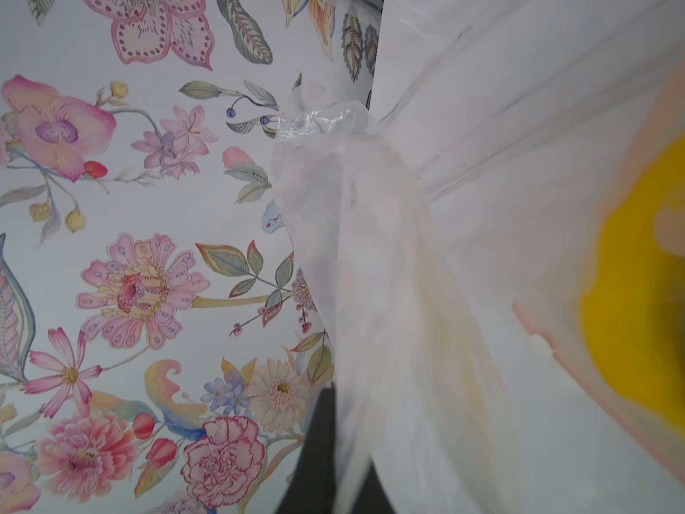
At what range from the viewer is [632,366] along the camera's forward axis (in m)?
0.140

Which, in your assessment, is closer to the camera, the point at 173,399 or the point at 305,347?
the point at 173,399

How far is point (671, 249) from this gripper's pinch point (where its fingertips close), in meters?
0.139

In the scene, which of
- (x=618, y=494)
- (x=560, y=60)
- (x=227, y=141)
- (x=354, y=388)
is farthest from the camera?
(x=227, y=141)

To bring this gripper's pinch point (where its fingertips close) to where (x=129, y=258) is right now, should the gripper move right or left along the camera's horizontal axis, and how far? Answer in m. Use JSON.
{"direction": "left", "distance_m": 0.290}

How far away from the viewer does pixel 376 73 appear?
0.416m

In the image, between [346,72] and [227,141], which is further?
[346,72]

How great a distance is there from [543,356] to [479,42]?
0.263 m

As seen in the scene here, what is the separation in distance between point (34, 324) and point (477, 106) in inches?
21.78

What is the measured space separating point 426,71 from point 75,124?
0.426 meters

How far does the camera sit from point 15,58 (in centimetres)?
30.0

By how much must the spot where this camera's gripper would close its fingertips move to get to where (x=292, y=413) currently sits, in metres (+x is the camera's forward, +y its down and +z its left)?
(0.456, 0.228, 0.094)

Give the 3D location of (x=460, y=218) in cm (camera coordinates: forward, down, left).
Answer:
(28.0, -3.5, -11.3)

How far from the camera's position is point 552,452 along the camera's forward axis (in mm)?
209

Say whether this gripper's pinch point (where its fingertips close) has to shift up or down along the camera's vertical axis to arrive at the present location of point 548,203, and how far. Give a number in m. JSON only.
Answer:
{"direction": "up", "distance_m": 0.084}

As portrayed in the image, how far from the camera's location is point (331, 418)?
8.0 cm

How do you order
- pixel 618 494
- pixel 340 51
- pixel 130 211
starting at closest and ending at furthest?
1. pixel 618 494
2. pixel 130 211
3. pixel 340 51

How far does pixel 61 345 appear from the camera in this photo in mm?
363

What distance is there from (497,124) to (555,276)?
129 mm

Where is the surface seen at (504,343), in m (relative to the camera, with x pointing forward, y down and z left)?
(0.239, 0.064, -0.130)

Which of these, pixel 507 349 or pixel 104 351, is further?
pixel 104 351

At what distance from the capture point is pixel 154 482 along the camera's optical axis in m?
0.452

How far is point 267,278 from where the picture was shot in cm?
48.5

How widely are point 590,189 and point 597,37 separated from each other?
96 millimetres

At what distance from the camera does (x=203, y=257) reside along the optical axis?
16.97 inches

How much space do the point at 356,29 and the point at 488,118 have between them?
0.340 m

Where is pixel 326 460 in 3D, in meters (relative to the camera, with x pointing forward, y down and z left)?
(0.067, 0.043, 0.004)
